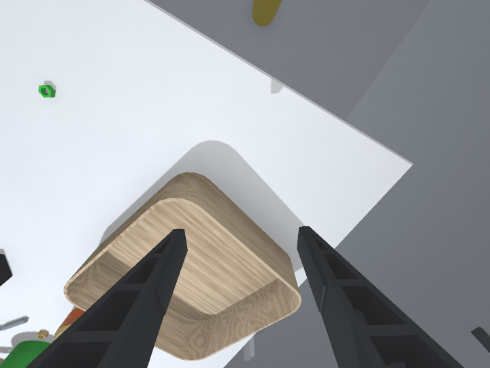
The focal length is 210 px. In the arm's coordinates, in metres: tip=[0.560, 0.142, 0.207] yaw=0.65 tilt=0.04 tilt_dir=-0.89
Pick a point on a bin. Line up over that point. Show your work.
Bin: at (210, 272)
Spot straight below the gripper: (242, 165)
Error right in the picture: about -0.045 m
Error up in the picture: about -0.153 m
Picture right, in the arm's axes = (cos(yaw), sin(yaw)) = (cos(0.65), sin(0.65)) = (0.796, 0.605)
Picture up, in the arm's axes = (-sin(yaw), cos(yaw)) = (-0.605, 0.796)
Move = error right * picture right + error up * picture up = -0.045 * (0.796, 0.605) + (-0.153) * (-0.605, 0.796) = (0.057, -0.149) m
New position = tip + move = (0.560, 0.142) + (0.057, -0.149) = (0.617, -0.007) m
Length of the move = sqrt(0.057^2 + (-0.149)^2) = 0.160 m
Lined up already (within 0.02 m)? 0.160 >= 0.02, so no
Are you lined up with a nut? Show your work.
Nut: at (44, 92)
Spot straight below the gripper: (242, 165)
Error right in the picture: about -0.172 m
Error up in the picture: about 0.072 m
Picture right, in the arm's axes = (cos(yaw), sin(yaw)) = (cos(0.65), sin(0.65)) = (0.796, 0.605)
Picture up, in the arm's axes = (-sin(yaw), cos(yaw)) = (-0.605, 0.796)
Move = error right * picture right + error up * picture up = -0.172 * (0.796, 0.605) + 0.072 * (-0.605, 0.796) = (-0.180, -0.047) m
New position = tip + move = (0.560, 0.142) + (-0.180, -0.047) = (0.380, 0.095) m
Length of the move = sqrt((-0.180)^2 + (-0.047)^2) = 0.186 m
Lined up (within 0.02 m)? 0.186 >= 0.02, so no
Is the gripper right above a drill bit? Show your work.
Drill bit: at (13, 324)
Spot straight below the gripper: (242, 165)
Error right in the picture: about -0.353 m
Error up in the picture: about -0.250 m
Picture right, in the arm's axes = (cos(yaw), sin(yaw)) = (cos(0.65), sin(0.65)) = (0.796, 0.605)
Picture up, in the arm's axes = (-sin(yaw), cos(yaw)) = (-0.605, 0.796)
Move = error right * picture right + error up * picture up = -0.353 * (0.796, 0.605) + (-0.250) * (-0.605, 0.796) = (-0.130, -0.413) m
New position = tip + move = (0.560, 0.142) + (-0.130, -0.413) = (0.430, -0.271) m
Length of the move = sqrt((-0.130)^2 + (-0.413)^2) = 0.433 m
Lined up (within 0.02 m)? 0.433 >= 0.02, so no
